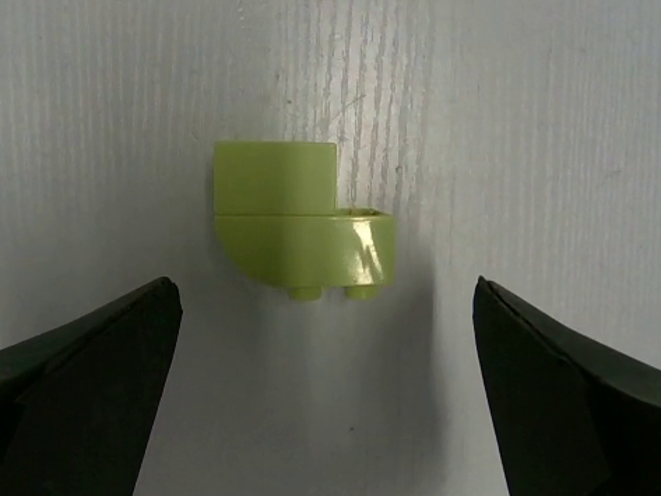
In this photo, of the spot at (x=14, y=376) and the spot at (x=396, y=443), the one closer to the camera is the spot at (x=14, y=376).
From the viewpoint of this photo, the spot at (x=281, y=414) is 18.2 cm away.
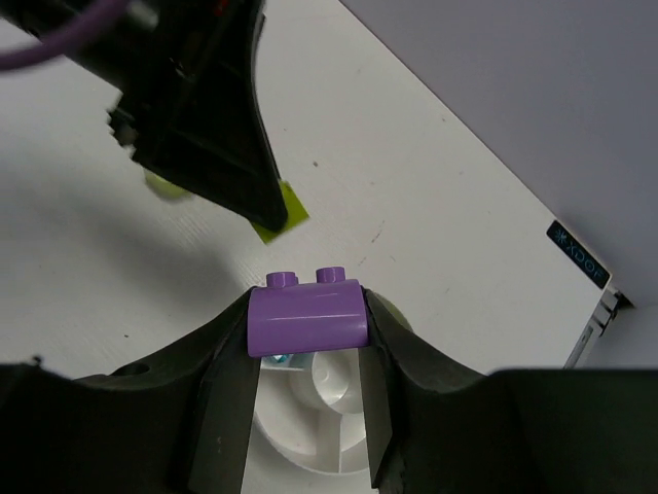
In this photo, of the spot at (x=309, y=294) and the spot at (x=361, y=202), the one closer to the camera is the spot at (x=309, y=294).
From the viewpoint of this photo, the spot at (x=271, y=197) is 22.4 cm away.
